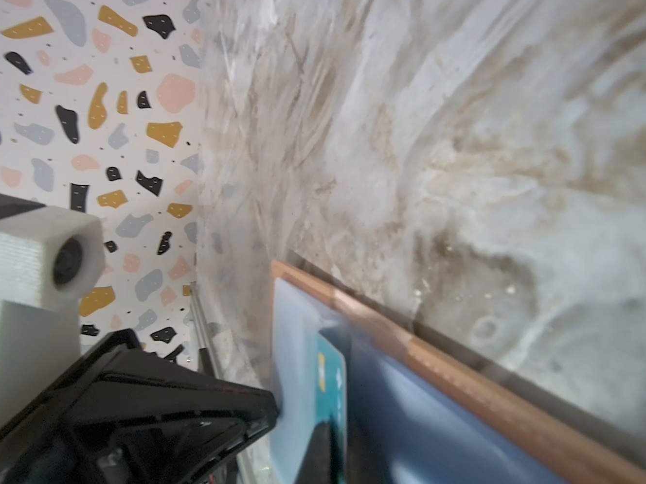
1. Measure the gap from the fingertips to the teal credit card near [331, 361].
The teal credit card near [331, 361] is located 0.8in from the end effector's fingertips.
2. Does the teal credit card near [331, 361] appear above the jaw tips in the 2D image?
Yes.
